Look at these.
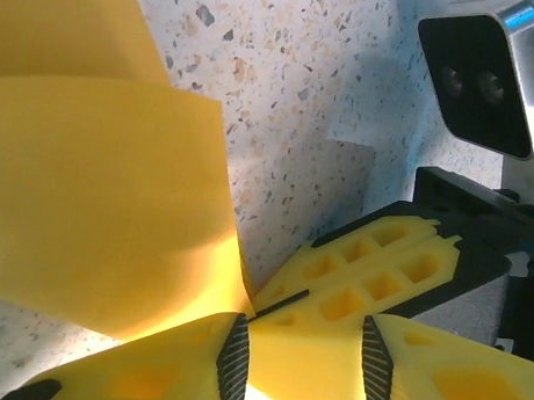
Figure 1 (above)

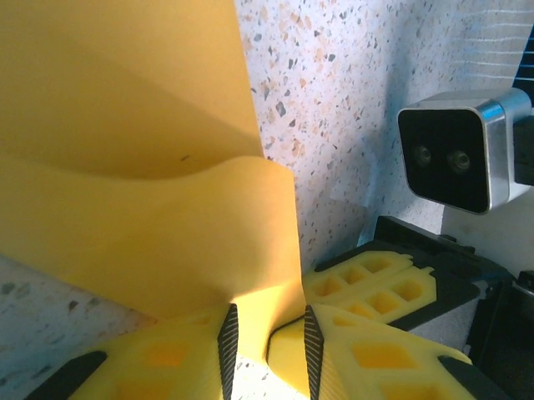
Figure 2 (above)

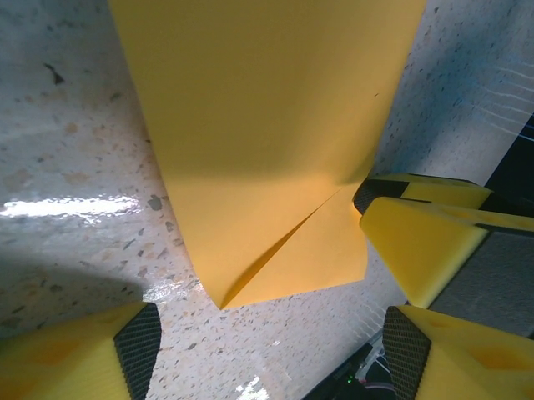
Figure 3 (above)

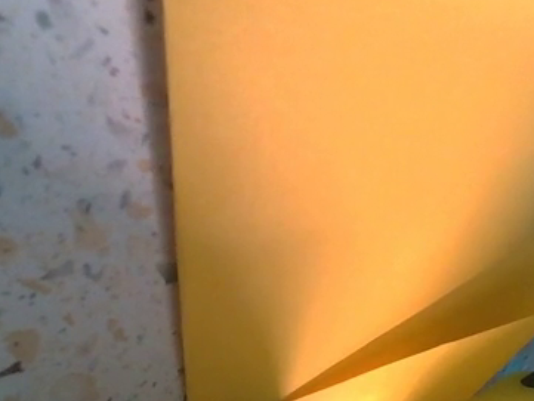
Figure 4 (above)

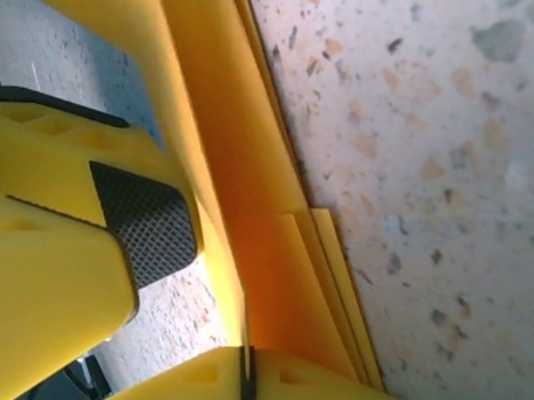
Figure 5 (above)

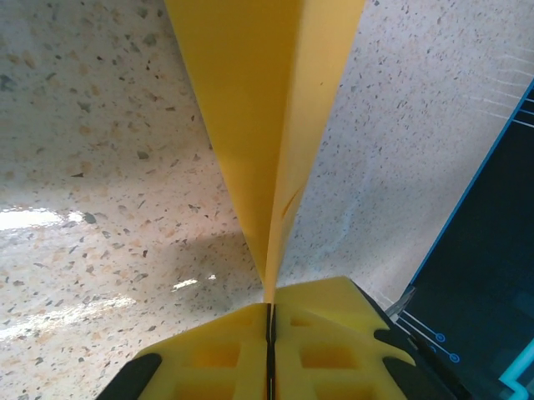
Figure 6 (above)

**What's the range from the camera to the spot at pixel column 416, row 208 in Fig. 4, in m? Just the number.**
0.089

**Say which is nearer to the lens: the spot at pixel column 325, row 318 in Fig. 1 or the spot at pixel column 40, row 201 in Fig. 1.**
spot at pixel column 40, row 201 in Fig. 1

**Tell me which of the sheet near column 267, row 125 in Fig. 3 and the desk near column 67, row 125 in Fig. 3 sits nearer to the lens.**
desk

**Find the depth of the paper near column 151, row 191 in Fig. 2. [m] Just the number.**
0.070

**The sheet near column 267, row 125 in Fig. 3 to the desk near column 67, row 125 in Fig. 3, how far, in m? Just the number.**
0.047

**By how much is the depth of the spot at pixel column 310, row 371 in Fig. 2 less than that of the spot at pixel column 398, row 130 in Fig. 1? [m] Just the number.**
0.077

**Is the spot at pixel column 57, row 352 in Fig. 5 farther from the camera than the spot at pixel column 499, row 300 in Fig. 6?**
Nope.

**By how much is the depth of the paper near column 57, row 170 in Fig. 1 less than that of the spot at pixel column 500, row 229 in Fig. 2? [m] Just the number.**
0.053

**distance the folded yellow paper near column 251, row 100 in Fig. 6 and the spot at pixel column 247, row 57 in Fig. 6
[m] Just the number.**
0.016

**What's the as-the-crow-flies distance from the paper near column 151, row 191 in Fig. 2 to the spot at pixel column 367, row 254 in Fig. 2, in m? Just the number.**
0.103

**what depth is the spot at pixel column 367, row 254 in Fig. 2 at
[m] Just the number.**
0.142

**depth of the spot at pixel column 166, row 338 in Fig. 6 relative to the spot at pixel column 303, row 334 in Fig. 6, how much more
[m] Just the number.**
0.094

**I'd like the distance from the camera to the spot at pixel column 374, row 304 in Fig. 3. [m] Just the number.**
0.369

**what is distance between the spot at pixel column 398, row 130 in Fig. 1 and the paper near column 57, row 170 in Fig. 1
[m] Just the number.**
0.130

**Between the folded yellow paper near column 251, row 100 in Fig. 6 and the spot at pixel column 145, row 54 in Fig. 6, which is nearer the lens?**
spot at pixel column 145, row 54 in Fig. 6

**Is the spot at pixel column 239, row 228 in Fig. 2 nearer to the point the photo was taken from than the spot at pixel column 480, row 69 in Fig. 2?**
Yep.

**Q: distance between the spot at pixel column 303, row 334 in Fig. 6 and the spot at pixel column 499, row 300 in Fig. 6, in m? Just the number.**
0.659

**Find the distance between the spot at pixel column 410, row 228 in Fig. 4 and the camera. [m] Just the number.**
0.090

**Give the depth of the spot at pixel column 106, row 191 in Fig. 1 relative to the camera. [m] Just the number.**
0.090

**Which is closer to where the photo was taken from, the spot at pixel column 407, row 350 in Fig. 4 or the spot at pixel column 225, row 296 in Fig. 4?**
spot at pixel column 225, row 296 in Fig. 4

